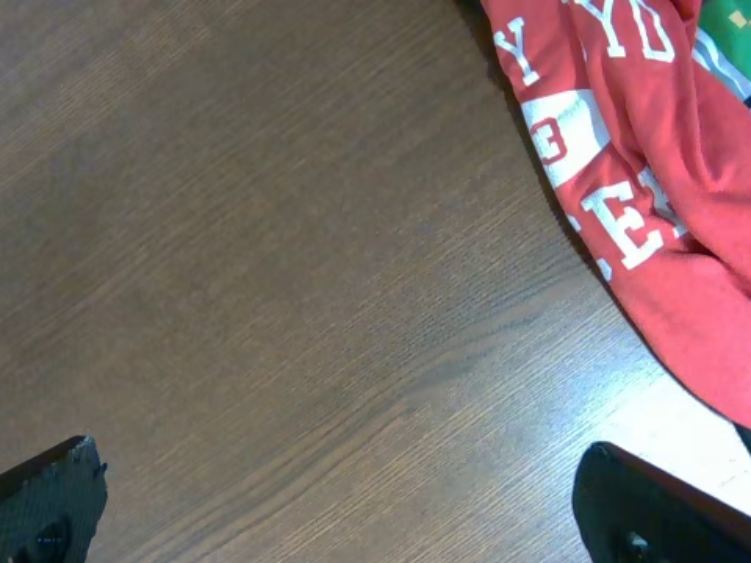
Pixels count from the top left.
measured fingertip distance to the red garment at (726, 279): 12.2 inches
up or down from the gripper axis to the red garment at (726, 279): down
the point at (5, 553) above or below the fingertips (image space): below
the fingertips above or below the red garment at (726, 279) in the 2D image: below
